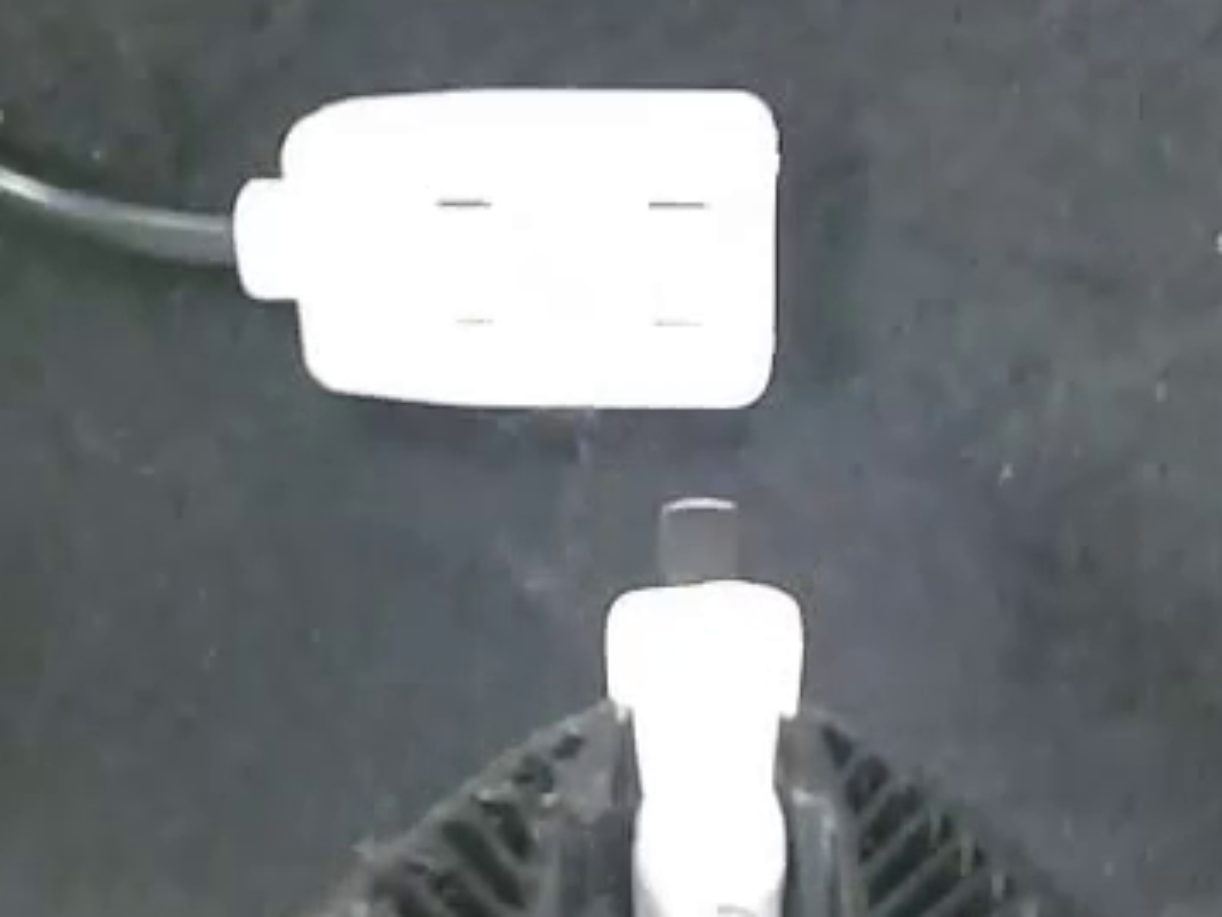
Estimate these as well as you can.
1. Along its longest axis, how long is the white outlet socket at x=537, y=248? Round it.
roughly 2in
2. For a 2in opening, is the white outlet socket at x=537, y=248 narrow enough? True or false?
true
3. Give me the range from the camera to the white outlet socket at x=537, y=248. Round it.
roughly 6in
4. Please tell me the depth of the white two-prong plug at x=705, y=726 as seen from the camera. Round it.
roughly 5in
